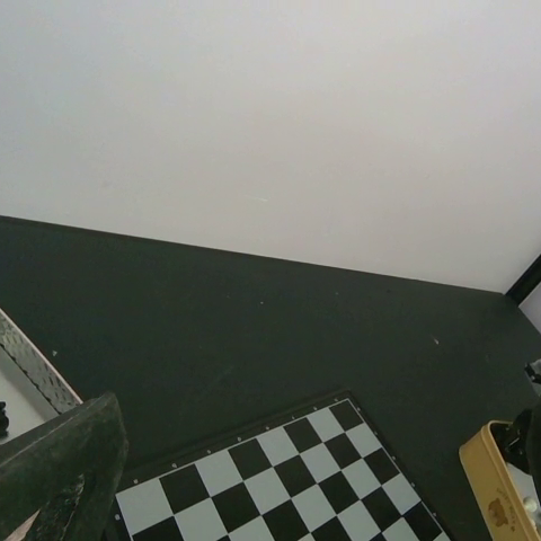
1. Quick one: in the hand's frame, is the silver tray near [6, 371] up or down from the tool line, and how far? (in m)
Down 0.167 meters
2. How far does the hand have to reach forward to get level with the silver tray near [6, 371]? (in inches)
9.0 inches
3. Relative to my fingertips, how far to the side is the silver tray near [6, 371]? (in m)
Left 0.279 meters
